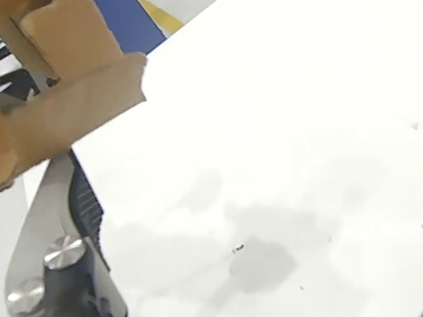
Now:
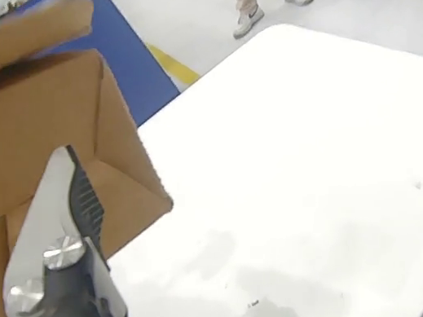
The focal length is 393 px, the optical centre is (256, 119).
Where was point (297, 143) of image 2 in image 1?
[291, 81]
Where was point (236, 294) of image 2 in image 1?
[224, 227]
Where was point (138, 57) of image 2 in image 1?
[127, 7]
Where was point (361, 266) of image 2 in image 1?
[356, 202]
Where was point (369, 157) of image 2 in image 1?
[367, 93]
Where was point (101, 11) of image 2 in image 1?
out of view
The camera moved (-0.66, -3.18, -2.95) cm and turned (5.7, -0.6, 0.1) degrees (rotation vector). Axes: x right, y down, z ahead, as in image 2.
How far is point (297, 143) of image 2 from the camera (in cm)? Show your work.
Match in image 1: (291, 81)
Lens distortion: small
With the camera's turn undone = (291, 81) rotated by (-5.7, 0.6, -0.1) degrees = (295, 120)
Parallax in y = 120 − 143 = -23 px
Pixels from centre = 120 − 119 = 1 px
Depth = (focal length × move down − pixels from centre × move ahead) / parallax = (393 × (-3.18) − 1 × (-2.95)) / (-23) = (-1249.74 − (-2.95)) / (-23) = -1246.79 / (-23) = 54.2 cm
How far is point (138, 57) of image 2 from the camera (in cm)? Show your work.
Match in image 1: (127, 7)
Lens distortion: small
With the camera's turn undone = (127, 7) rotated by (-5.7, 0.6, -0.1) degrees = (134, 49)
Parallax in y = 49 − 57 = -8 px, too small to triangulate
Depth by eye ≈ 163.0 cm
